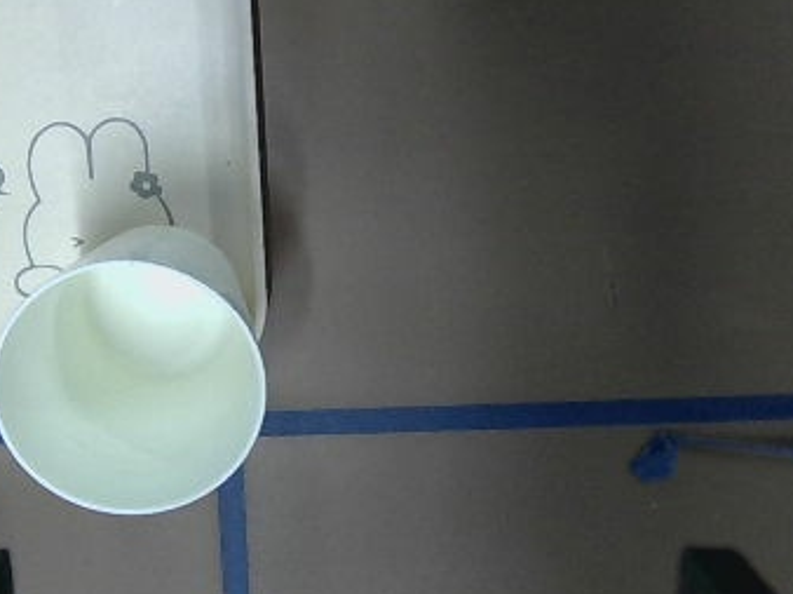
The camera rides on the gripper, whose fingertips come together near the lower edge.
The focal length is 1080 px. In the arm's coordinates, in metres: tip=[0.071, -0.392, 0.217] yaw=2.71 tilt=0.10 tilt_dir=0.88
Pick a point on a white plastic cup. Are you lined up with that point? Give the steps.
White plastic cup: at (127, 386)
Spot straight below the gripper: (322, 218)
Offset right in the picture ~ -0.067 m
Offset up in the picture ~ -0.052 m
Picture right, in the arm's axes = (cos(yaw), sin(yaw)) = (cos(2.71), sin(2.71)) = (-0.908, 0.418)
Picture up, in the arm's axes = (-sin(yaw), cos(yaw)) = (-0.418, -0.908)
Move = offset right * picture right + offset up * picture up = -0.067 * (-0.908, 0.418) + (-0.052) * (-0.418, -0.908) = (0.083, 0.019) m
New position = tip + move = (0.071, -0.392) + (0.083, 0.019) = (0.154, -0.373) m
Length of the move = sqrt(0.083**2 + 0.019**2) = 0.085 m
Lined up (within 0.02 m)? 0.085 >= 0.02, so no
